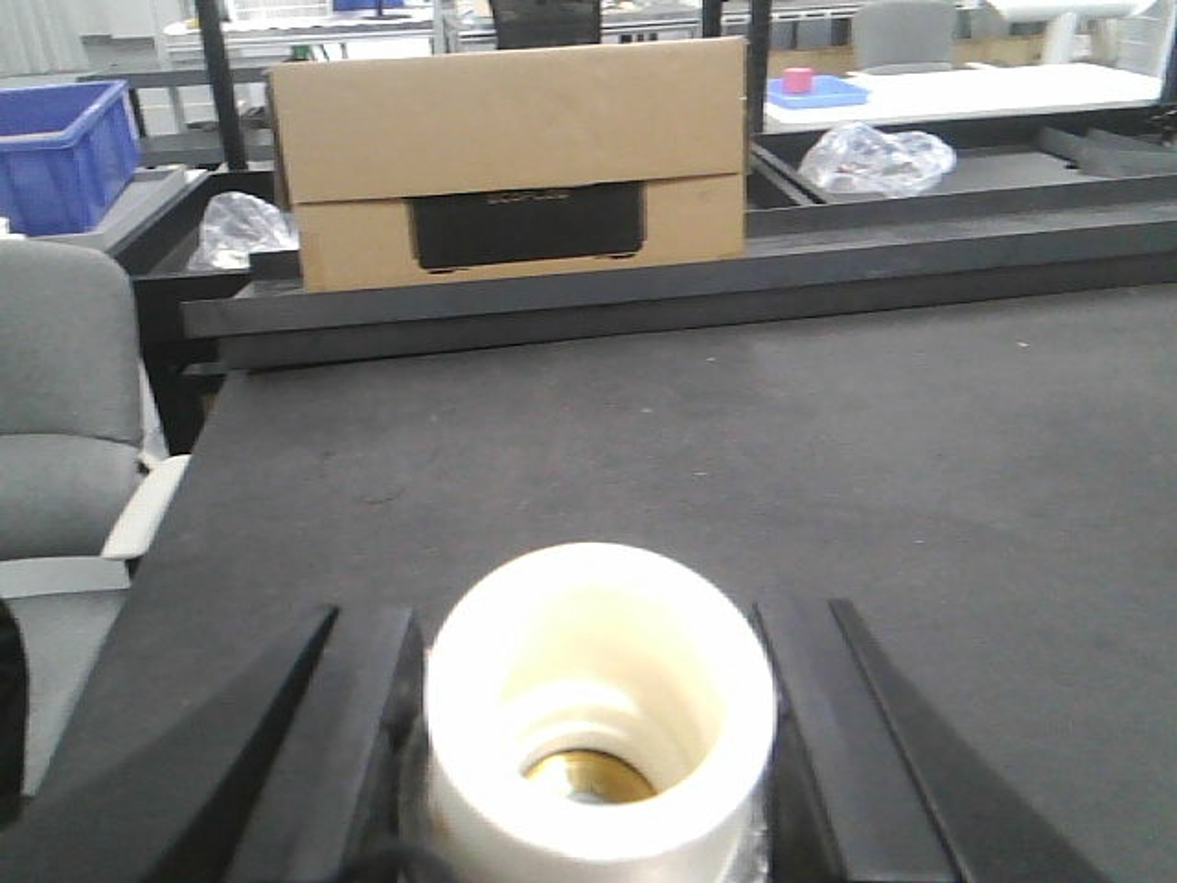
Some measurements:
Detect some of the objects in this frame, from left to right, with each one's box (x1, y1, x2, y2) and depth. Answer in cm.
blue plastic bin: [0, 81, 140, 235]; 140.9 cm
gray office chair: [0, 241, 188, 795]; 113.5 cm
clear plastic bag: [188, 191, 298, 270]; 141.3 cm
brown cardboard box: [272, 39, 745, 291]; 91.0 cm
clear plastic bag: [800, 123, 956, 197]; 144.1 cm

